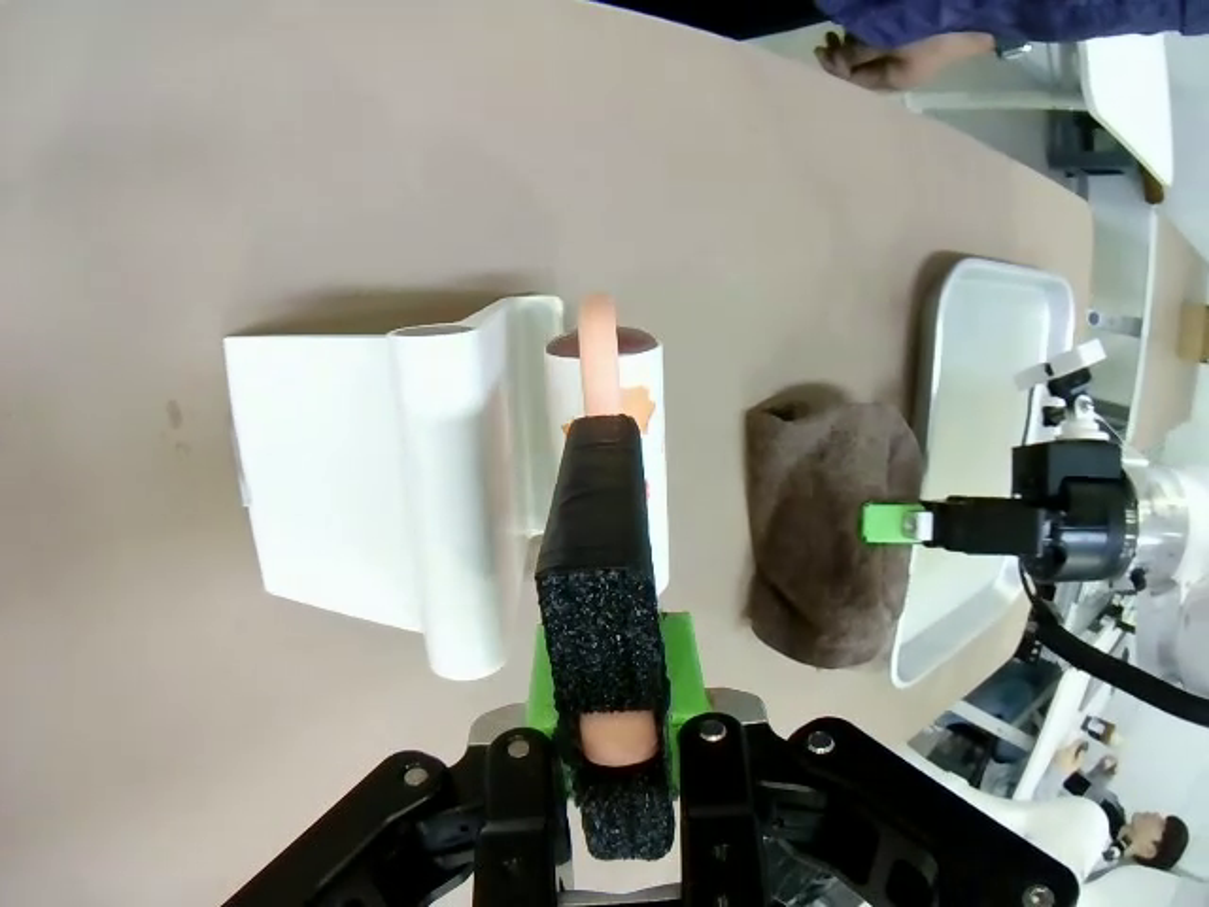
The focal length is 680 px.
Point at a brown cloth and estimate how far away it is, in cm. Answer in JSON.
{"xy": [828, 454], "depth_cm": 37.2}
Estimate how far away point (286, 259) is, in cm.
21.9
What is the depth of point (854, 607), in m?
0.387
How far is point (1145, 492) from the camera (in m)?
0.334
